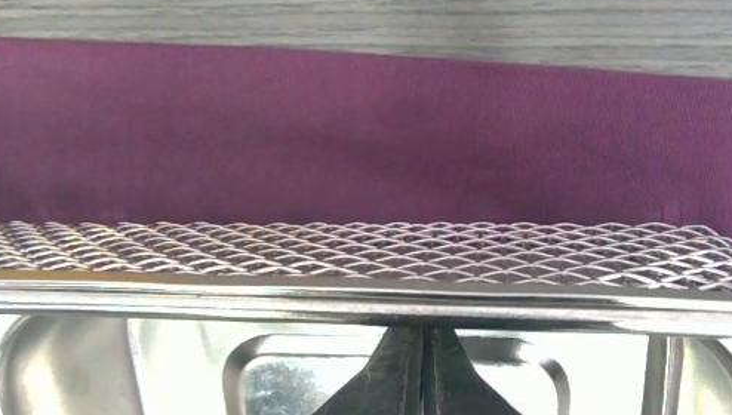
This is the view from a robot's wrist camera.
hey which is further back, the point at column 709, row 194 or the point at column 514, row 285 The point at column 709, row 194
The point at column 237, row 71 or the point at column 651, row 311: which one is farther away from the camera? The point at column 237, row 71
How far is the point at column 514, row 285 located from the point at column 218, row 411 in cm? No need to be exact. 11 cm
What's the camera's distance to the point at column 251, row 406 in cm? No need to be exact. 18 cm
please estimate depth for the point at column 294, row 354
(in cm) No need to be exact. 17 cm
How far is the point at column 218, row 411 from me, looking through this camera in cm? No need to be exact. 18 cm
